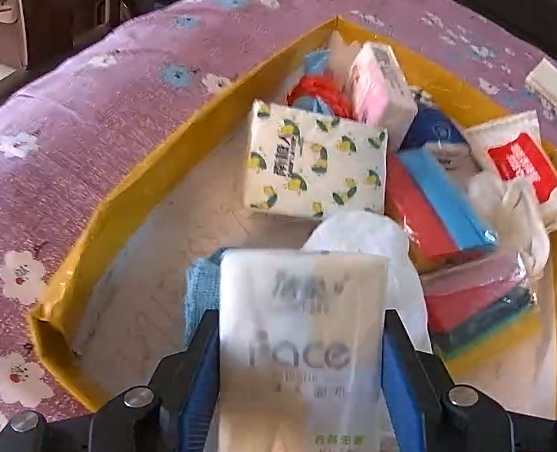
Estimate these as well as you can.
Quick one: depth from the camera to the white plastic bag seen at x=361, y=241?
I'd estimate 166 mm.

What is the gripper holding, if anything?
It is holding a whitish pack with printed lettering on it.

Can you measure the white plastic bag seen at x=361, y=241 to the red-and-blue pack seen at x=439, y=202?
About 66 mm apart.

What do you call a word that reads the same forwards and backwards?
A palindrome

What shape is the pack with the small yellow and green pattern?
It is roughly rectangular.

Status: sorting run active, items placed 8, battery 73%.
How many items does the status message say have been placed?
8 items

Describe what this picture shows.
A black gripper holds a pale printed pack over a yellow-edged box of small packaged items, which sits on a purple floral cloth.

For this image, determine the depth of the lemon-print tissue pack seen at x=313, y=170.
Depth: 186 mm.

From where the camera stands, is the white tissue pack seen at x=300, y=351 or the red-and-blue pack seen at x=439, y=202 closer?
Pretty sure it's the white tissue pack.

